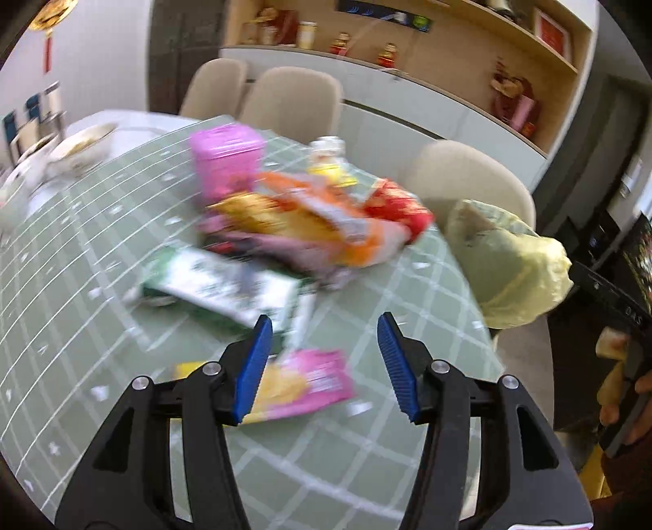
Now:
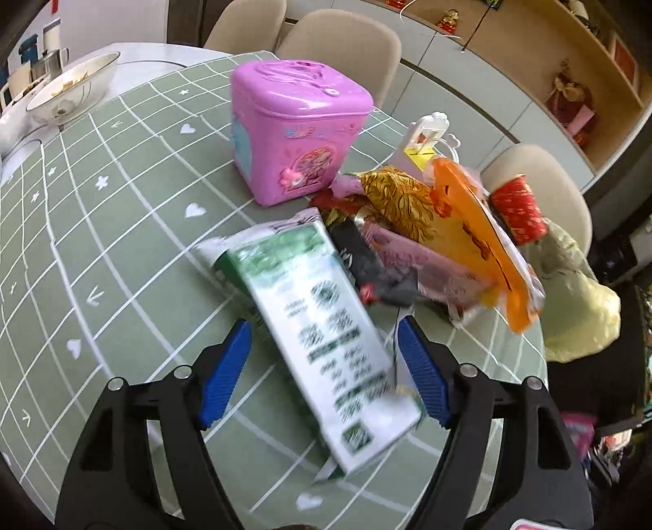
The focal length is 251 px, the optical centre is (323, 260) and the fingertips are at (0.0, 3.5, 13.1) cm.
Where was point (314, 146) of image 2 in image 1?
[227, 175]
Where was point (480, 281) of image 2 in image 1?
[325, 248]
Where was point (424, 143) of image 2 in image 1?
[326, 161]
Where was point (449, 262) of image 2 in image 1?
[291, 242]
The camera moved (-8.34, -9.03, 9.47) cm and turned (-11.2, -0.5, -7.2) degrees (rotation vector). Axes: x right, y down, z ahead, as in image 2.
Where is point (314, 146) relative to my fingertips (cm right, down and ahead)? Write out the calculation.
Same point in image 1: (227, 175)
Lens distortion: too large to triangulate
Depth by eye ≈ 14.2 cm
Right of the camera ≈ -0.5 cm
Down from the camera ≈ -6.9 cm
Offset = (right, down, depth) − fingertips = (-0.5, -6.9, 14.2) − (0.0, 3.5, 13.1) = (-0.5, -10.4, 1.1) cm
Between the fingers? no
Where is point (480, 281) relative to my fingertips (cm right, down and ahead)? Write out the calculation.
Same point in image 1: (325, 248)
Lens distortion: too large to triangulate
Depth by eye ≈ 15.7 cm
Right of the camera ≈ 11.5 cm
Down from the camera ≈ 1.6 cm
Offset = (right, down, depth) − fingertips = (11.5, 1.6, 15.7) − (0.0, 3.5, 13.1) = (11.5, -1.9, 2.6) cm
Between the fingers? no
